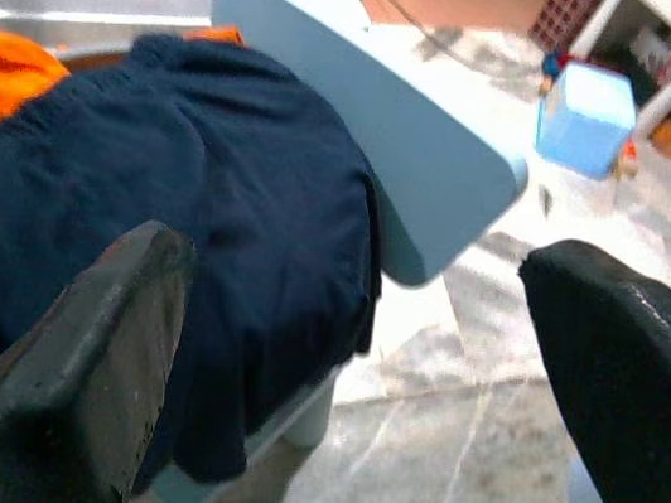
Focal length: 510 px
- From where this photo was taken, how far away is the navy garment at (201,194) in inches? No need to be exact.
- 13 inches
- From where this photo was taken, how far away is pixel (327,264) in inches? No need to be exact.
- 14 inches
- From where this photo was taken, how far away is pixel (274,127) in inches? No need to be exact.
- 17 inches
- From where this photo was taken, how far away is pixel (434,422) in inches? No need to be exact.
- 38 inches
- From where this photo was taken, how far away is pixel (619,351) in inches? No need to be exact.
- 3 inches
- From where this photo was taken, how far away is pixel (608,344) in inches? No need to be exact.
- 3 inches
